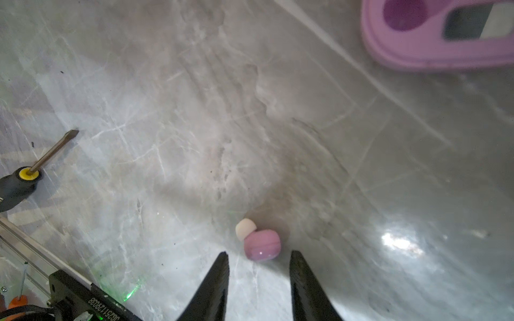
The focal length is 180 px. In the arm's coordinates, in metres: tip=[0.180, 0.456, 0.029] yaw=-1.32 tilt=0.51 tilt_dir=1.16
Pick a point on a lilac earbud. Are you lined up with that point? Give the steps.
Lilac earbud: pixel (261, 244)
Where the gripper would land: (256, 260)
Gap right in the image ≈ 0.002 m
Gap up in the image ≈ 0.009 m
Image right, in the arm's axes = (cos(yaw), sin(yaw)) = (cos(-1.32), sin(-1.32)) = (0.248, -0.969)
Image up, in the arm's axes = (-sin(yaw), cos(yaw)) = (0.969, 0.248)
Move = gap right × image right + gap up × image up = 0.002 × (0.248, -0.969) + 0.009 × (0.969, 0.248) = (0.009, 0.000) m
Goal = tip + move = (0.180, 0.456) + (0.009, 0.000) = (0.189, 0.456) m
Length of the move = √(0.009² + 0.000²) = 0.009 m
Lined up (within 0.02 m)? 0.009 < 0.02, so yes
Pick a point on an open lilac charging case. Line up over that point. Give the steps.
Open lilac charging case: pixel (434, 50)
Where the gripper would land: (256, 260)
Gap right in the image ≈ 0.062 m
Gap up in the image ≈ 0.087 m
Image right, in the arm's axes = (cos(yaw), sin(yaw)) = (cos(-1.32), sin(-1.32)) = (0.248, -0.969)
Image up, in the arm's axes = (-sin(yaw), cos(yaw)) = (0.969, 0.248)
Move = gap right × image right + gap up × image up = 0.062 × (0.248, -0.969) + 0.087 × (0.969, 0.248) = (0.100, -0.039) m
Goal = tip + move = (0.180, 0.456) + (0.100, -0.039) = (0.280, 0.417) m
Length of the move = √(0.100² + (-0.039)²) = 0.107 m
Lined up to begin with (within 0.02 m)? 0.107 ≥ 0.02, so no
